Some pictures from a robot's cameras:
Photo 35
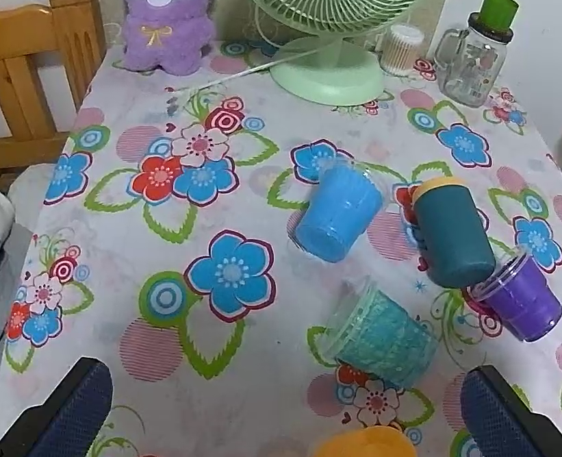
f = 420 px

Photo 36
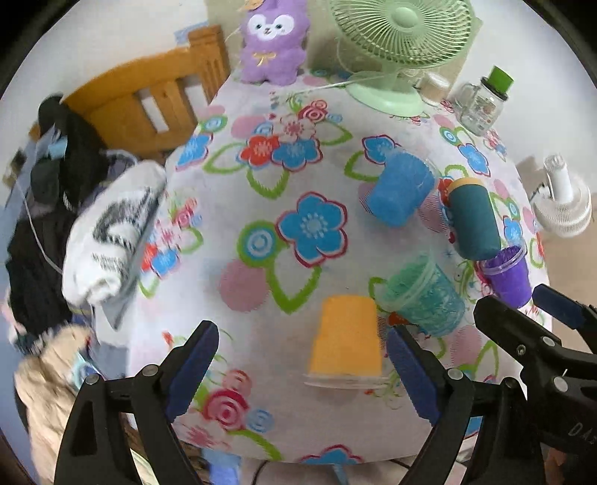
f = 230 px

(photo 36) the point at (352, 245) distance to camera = 10 inches
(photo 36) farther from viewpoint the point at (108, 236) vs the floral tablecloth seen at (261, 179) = the point at (108, 236)
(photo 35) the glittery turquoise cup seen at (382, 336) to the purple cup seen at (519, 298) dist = 6 inches
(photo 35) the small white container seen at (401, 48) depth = 23 inches
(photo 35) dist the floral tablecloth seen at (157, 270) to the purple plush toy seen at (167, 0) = 14 inches
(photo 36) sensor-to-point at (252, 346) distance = 9 inches
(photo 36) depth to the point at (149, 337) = 9 inches
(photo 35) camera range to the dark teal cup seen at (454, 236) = 15 inches
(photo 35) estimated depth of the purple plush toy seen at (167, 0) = 19 inches
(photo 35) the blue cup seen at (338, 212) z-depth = 15 inches
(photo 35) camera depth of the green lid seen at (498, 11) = 19 inches
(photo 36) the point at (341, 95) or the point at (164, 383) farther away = the point at (341, 95)
